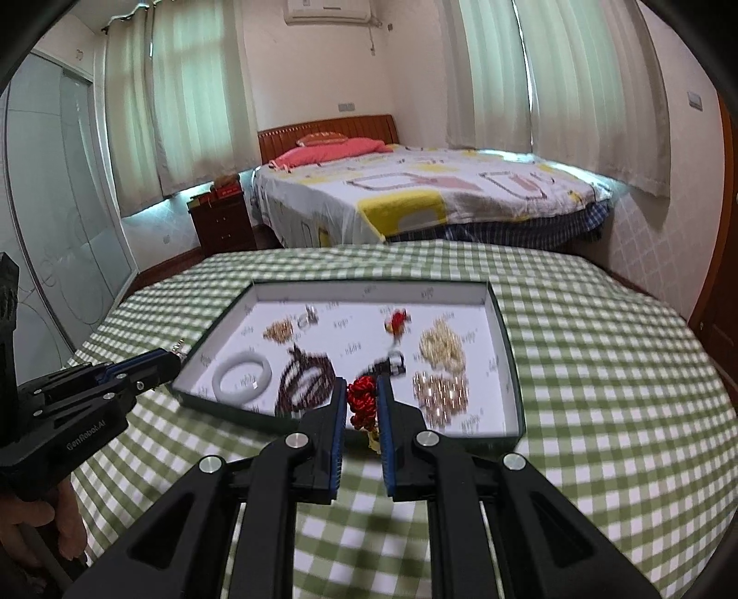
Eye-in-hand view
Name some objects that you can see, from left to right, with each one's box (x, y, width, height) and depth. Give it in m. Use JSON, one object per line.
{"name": "white jewelry tray", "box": [171, 280, 353, 171], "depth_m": 0.340}
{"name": "brown wooden nightstand", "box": [188, 191, 69, 66], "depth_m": 1.950}
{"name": "white bangle", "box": [212, 351, 60, 56], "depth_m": 0.255}
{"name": "bed", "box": [252, 115, 359, 135], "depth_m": 0.611}
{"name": "red pillow", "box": [269, 138, 124, 31], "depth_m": 1.881}
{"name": "dark red bead necklace", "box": [275, 345, 61, 70], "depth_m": 0.269}
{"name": "silver ring", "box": [297, 305, 21, 24], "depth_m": 0.358}
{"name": "black hair clip", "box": [358, 350, 48, 27], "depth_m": 0.268}

